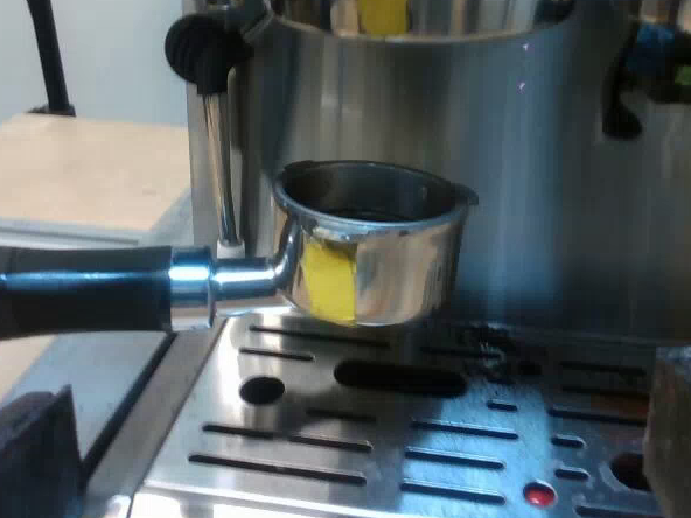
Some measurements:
[request] Give me the range from the camera to the drip tray at x=432, y=440. (in centimeters) Leave out the unit.
[reply] 27.3
[request] depth from camera for the steam wand at x=216, y=172
(in centimeters) Leave out the unit.
[reply] 30.7
[request] What's the z-distance of the black knob at x=202, y=43 from the camera? (in centimeters) Leave out the unit.
[reply] 27.9
[request] Under 50 centimeters from the camera, the point at x=349, y=410? Reply YES or NO.
[reply] YES.
[request] Range to the point at x=57, y=282? (in centimeters) Leave out the unit.
[reply] 21.2
[request] camera to the pale counter at x=70, y=172 distance pls
(in centimeters) Leave out the unit.
[reply] 61.6
[request] Distance of the point at x=473, y=212 from the lens? (in centimeters) Leave out the unit.
[reply] 30.7
